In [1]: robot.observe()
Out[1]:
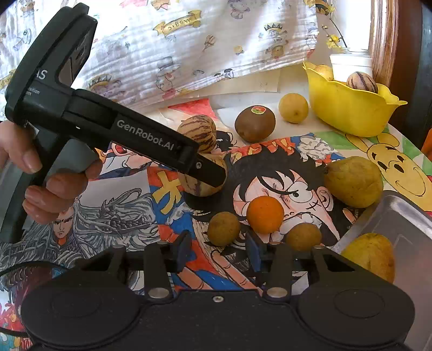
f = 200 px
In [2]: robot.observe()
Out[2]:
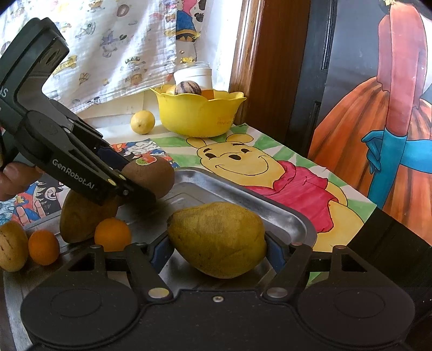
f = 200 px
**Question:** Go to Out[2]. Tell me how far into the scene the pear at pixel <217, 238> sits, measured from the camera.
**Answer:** Looks like 0.110 m.

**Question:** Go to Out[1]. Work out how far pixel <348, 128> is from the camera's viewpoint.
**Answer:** That's 0.285 m.

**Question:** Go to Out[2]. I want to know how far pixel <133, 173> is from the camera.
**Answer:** 0.181 m, roughly.

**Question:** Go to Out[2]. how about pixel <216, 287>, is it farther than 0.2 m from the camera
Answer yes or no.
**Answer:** no

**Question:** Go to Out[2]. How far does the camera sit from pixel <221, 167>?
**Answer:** 0.326 m.

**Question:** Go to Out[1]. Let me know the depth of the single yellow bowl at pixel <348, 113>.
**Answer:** The depth is 0.264 m.

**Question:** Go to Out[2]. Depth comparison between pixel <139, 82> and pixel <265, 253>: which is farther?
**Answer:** The farther one is pixel <139, 82>.

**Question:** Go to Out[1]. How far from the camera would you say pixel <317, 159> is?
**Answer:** Maybe 0.253 m.

